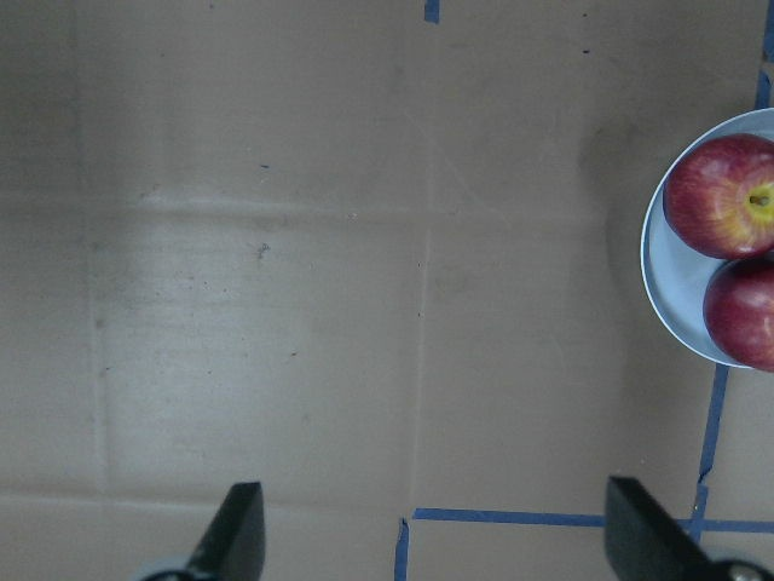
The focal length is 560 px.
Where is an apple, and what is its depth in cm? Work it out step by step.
Pixel: (718, 188)
Endpoints: (718, 137), (718, 257)
Size in the image = 257 − 137 = 120 px
Actual size ≈ 7.5 cm
Depth = focal length × actual size / size in the image = 560 × 7.5 / 120 = 35.0 cm
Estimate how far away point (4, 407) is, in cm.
43.4
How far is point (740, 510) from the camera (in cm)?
44.8
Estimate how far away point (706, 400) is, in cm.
43.1
